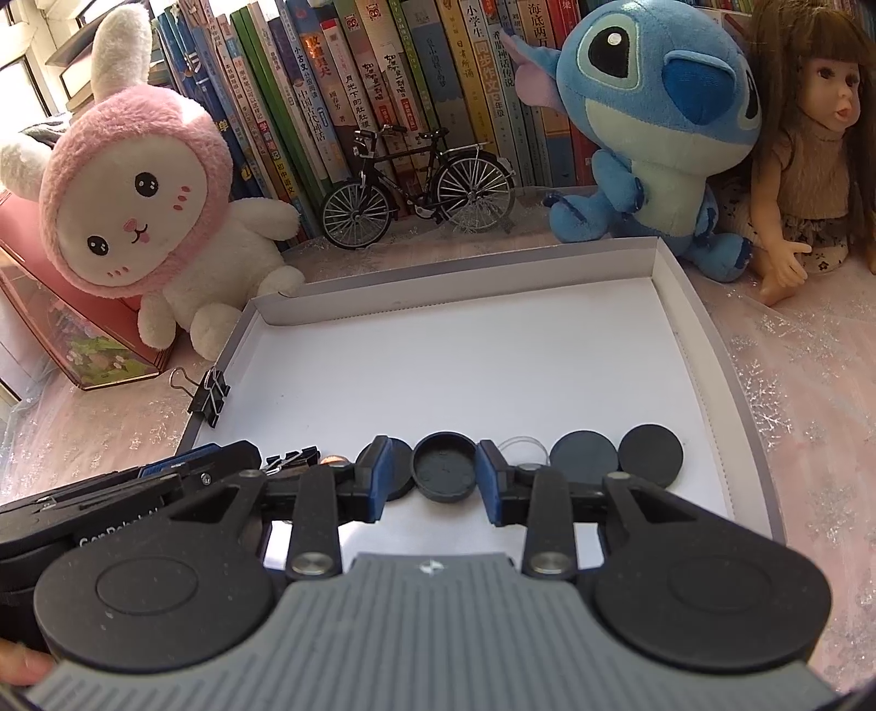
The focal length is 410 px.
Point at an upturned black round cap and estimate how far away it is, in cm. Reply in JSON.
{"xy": [444, 468], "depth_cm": 18.8}
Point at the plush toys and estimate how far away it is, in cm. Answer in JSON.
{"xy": [154, 219], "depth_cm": 21.8}
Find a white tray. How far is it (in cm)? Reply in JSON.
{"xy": [712, 350], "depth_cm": 17.3}
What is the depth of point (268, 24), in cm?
24.6
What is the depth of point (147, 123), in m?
0.183
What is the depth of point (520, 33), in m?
0.257
